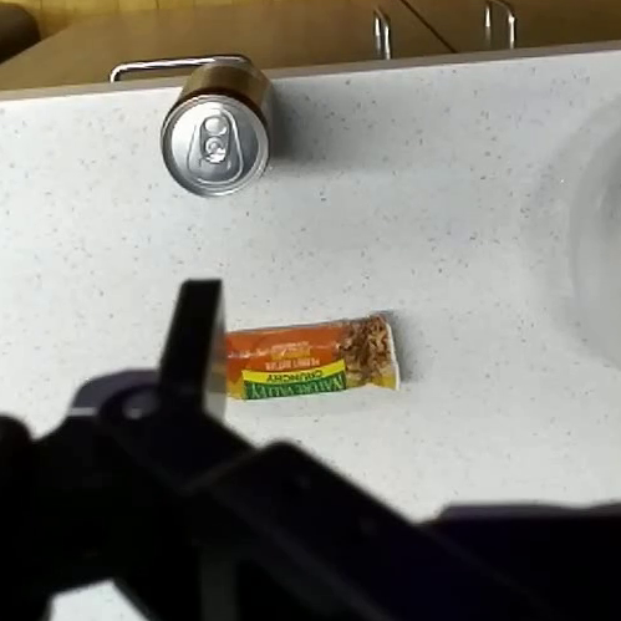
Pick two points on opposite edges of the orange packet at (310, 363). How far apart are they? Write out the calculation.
Physical span ≈ 4.4 cm
Edges: (308, 325), (313, 393)
Span in the image = √((313 − 308)² + (393 − 325)²) = 68 px
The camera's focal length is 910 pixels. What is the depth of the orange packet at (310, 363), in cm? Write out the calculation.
Depth = focal length × physical span / span in the image = 910 × 4.4 / 68 = 58.9 cm
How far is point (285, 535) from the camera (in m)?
0.084
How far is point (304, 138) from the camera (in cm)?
56.0
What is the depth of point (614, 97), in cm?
55.3
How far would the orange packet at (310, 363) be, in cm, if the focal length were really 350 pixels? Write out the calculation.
Depth = focal length × physical span / span in the image = 350 × 4.4 / 68 = 22.6 cm
